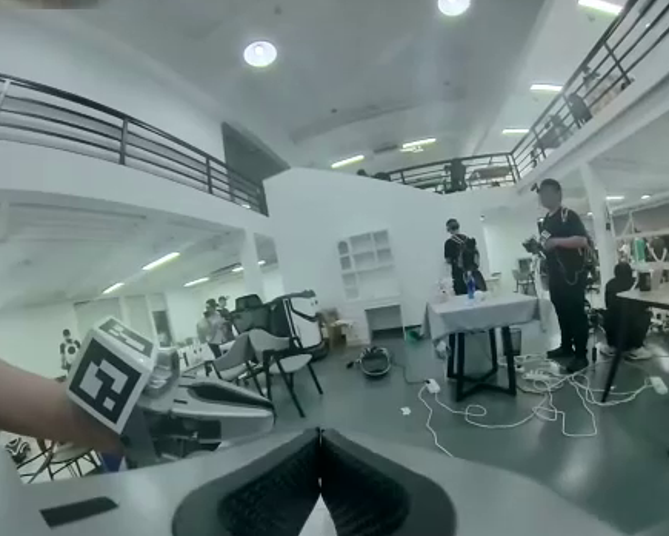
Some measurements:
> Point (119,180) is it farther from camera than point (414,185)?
Nope
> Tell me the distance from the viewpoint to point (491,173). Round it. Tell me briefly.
Looks like 619 cm.
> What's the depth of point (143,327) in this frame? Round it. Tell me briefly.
Maybe 607 cm.
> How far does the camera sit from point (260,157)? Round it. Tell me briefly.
Depth: 686 cm.
